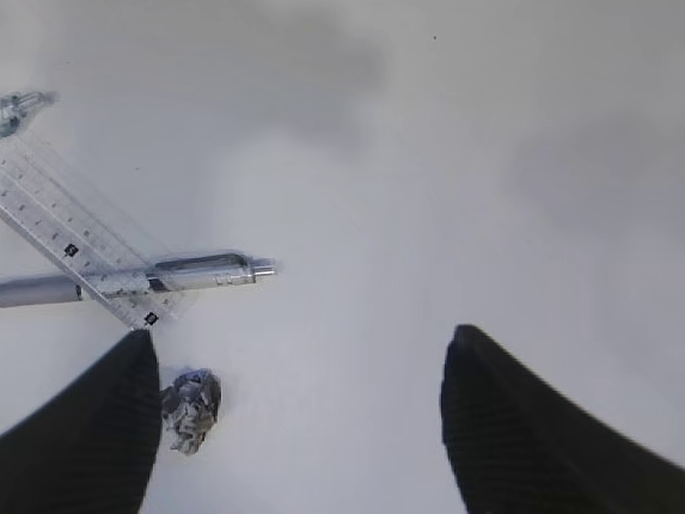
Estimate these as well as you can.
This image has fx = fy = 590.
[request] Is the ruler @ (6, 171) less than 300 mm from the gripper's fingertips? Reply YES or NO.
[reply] YES
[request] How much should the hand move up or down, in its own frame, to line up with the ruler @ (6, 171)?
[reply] down: 21 mm
